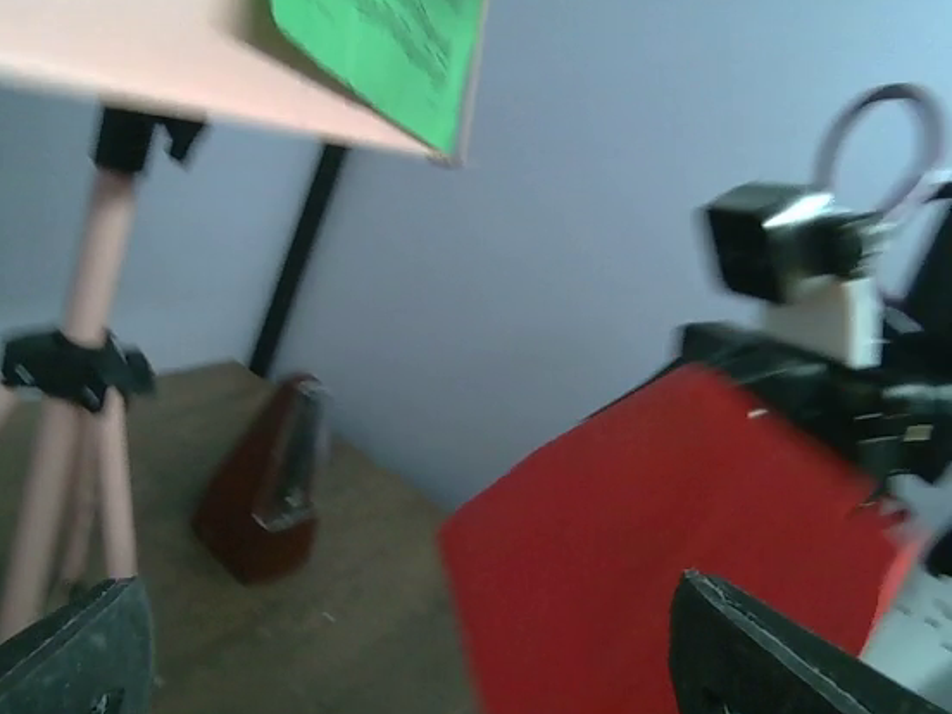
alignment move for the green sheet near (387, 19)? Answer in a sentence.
Move the gripper 1.1 centimetres to the left and 8.9 centimetres up.

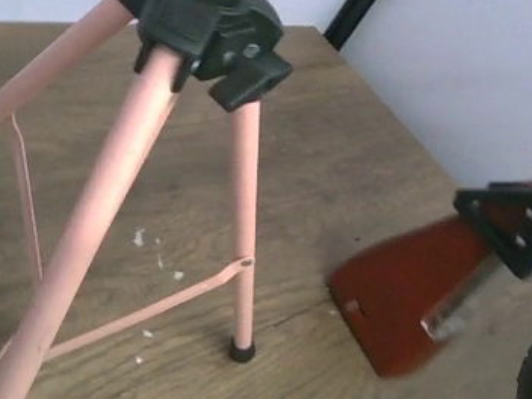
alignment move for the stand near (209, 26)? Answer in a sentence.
Move the gripper 1.0 centimetres to the left and 3.3 centimetres up.

